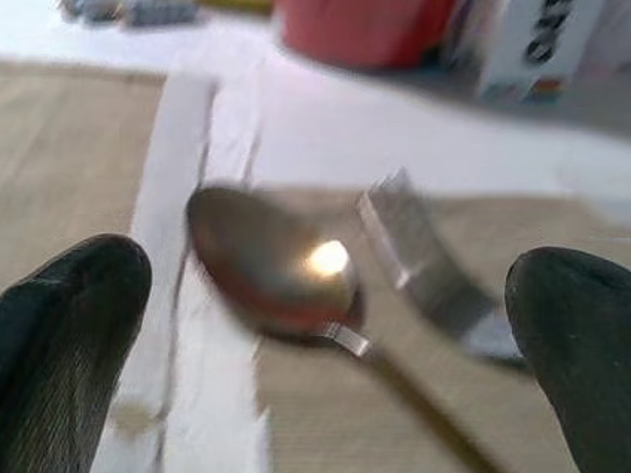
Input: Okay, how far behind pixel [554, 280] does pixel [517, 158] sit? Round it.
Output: about 16 centimetres
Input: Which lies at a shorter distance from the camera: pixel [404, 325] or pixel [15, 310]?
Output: pixel [15, 310]
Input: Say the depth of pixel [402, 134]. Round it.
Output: about 26 centimetres
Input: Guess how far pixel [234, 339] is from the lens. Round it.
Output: about 16 centimetres
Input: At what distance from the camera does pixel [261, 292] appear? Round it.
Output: about 16 centimetres
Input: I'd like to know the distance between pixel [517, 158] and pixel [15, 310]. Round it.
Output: about 22 centimetres
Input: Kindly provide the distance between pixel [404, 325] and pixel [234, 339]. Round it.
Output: about 5 centimetres
